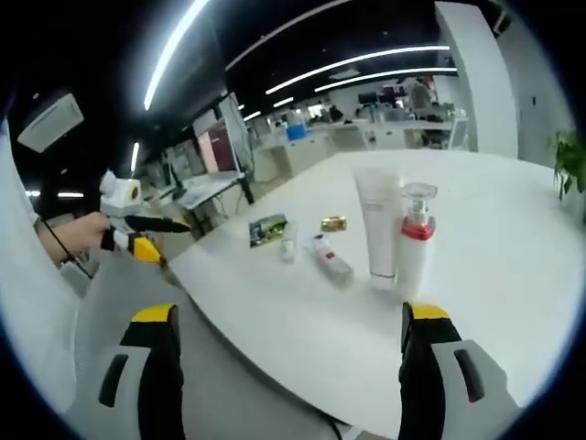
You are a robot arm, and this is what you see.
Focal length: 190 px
range to the spot at (154, 317): 0.075 meters
the spot at (274, 378) depth from viewpoint: 0.190 meters
the tube at (377, 220) camera distance: 0.217 meters
which farther the spot at (437, 136) or the spot at (292, 299): The spot at (437, 136)
